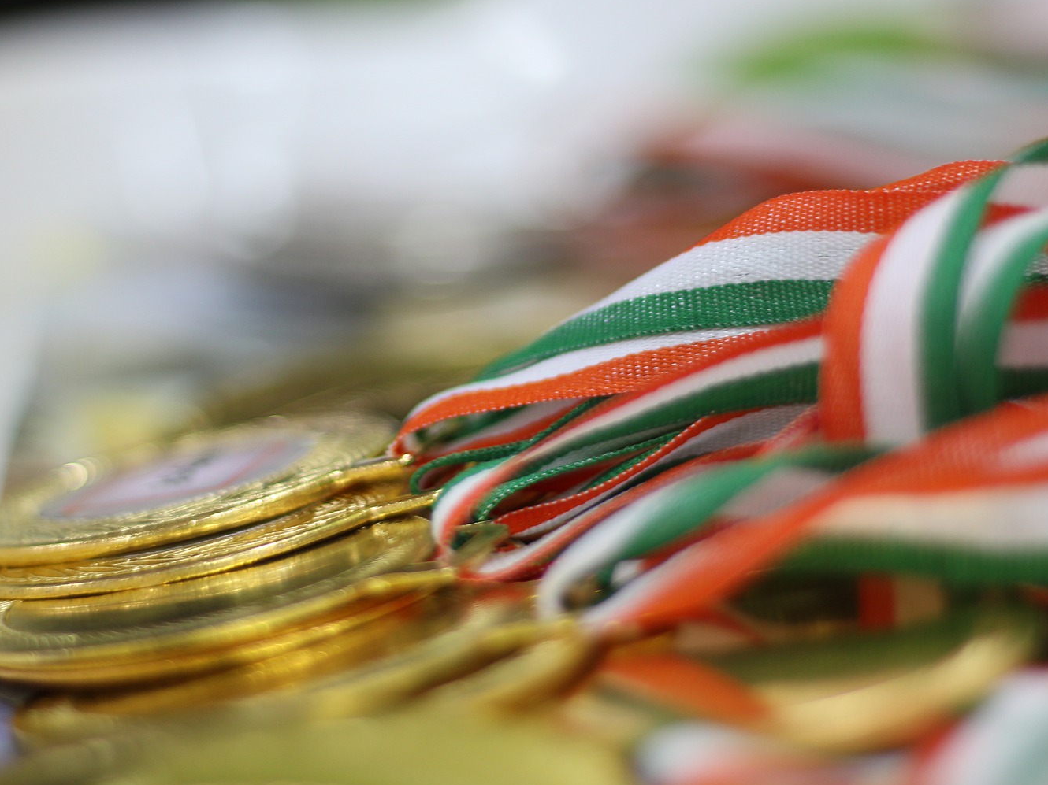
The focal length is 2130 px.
Guess how far the gold medal near (199, 605) is from the lens. Measure in inches. Number only. 7.4
how long is the white label on medal near (181, 476) actually, not in the image
Measure in inches. Number only. 1.1
What is the depth value of the white label on medal near (181, 476)? Measure in inches. Number only. 8.5
